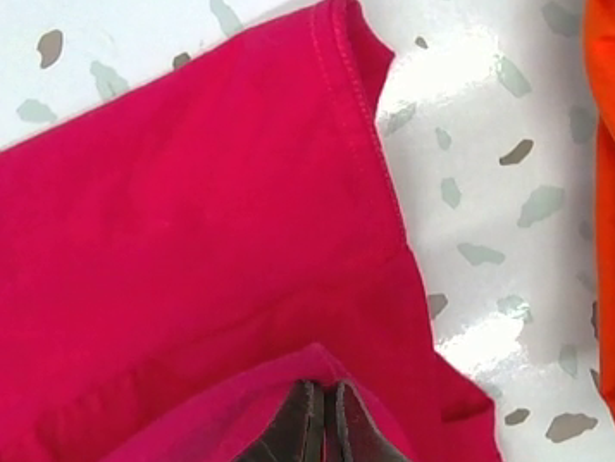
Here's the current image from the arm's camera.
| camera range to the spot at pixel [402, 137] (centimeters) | 26 |
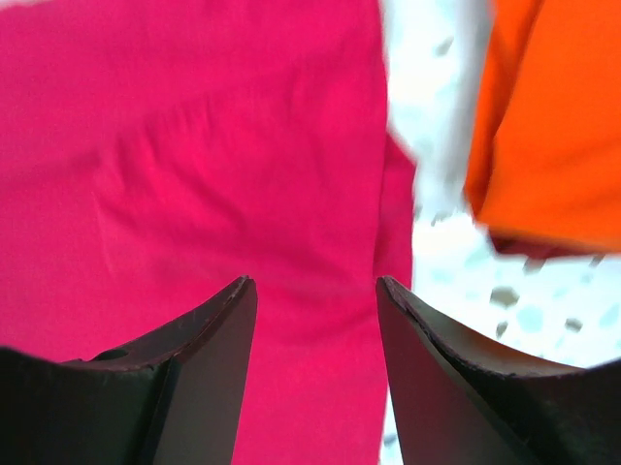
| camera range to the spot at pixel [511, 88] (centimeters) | 20 |
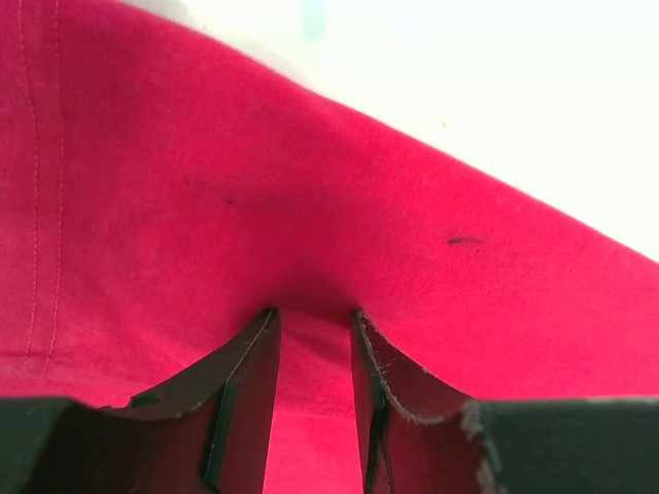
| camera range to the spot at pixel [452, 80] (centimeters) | 12 |
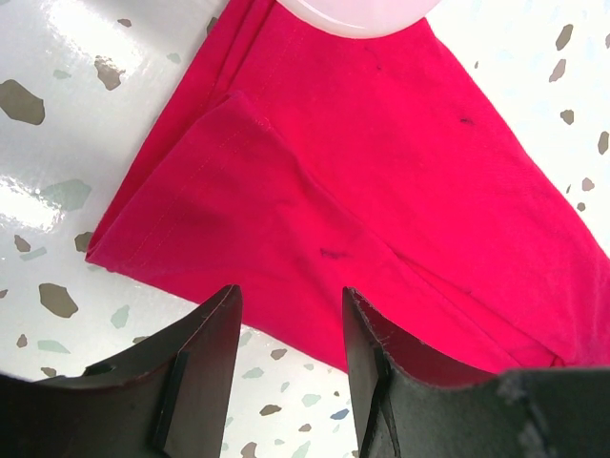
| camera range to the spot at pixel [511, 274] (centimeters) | 32 |
